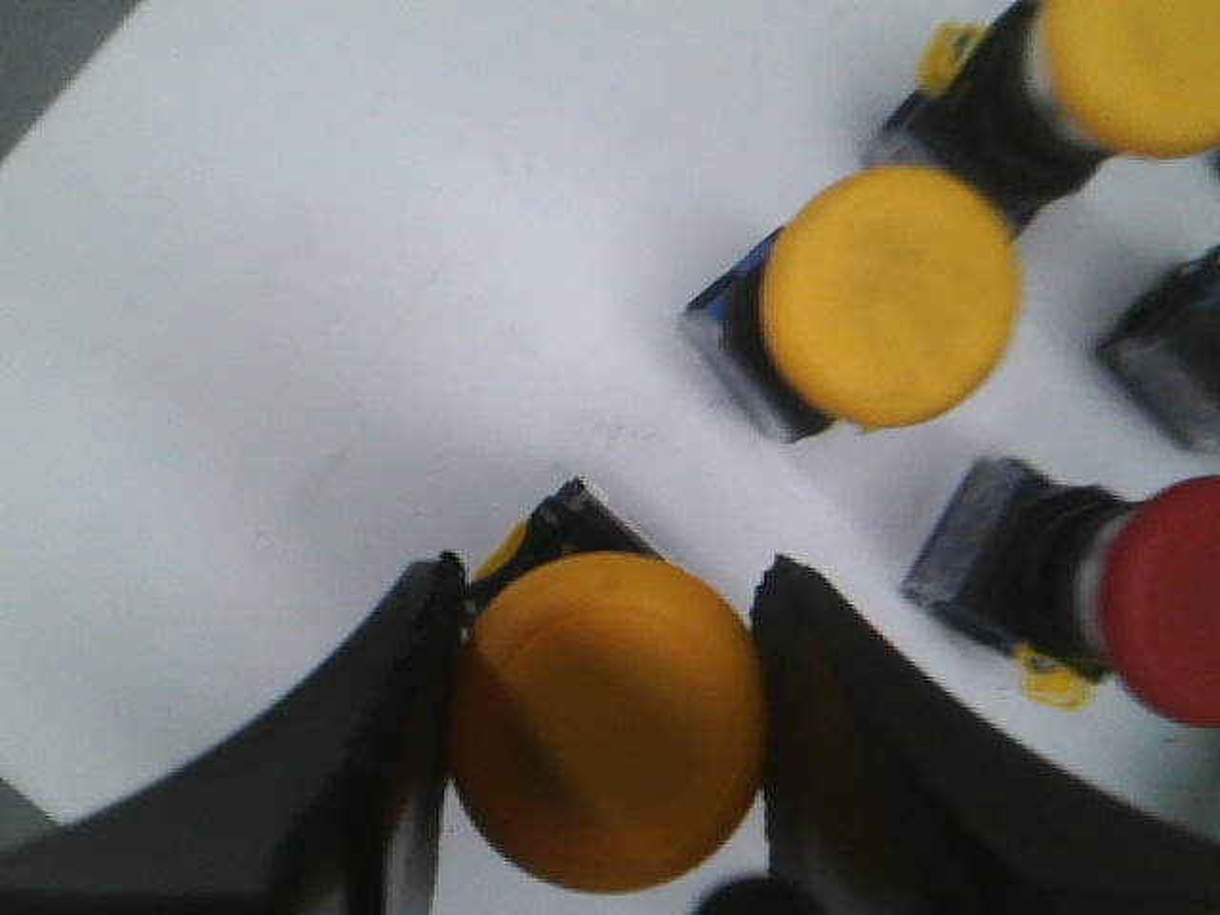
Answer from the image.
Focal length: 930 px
The side of the image the yellow button at x=891, y=281 must move toward to reach the red button at x=1163, y=563 is the right.
The answer for where the red button at x=1163, y=563 is vertically in the image relative to the yellow button at x=891, y=281 is down.
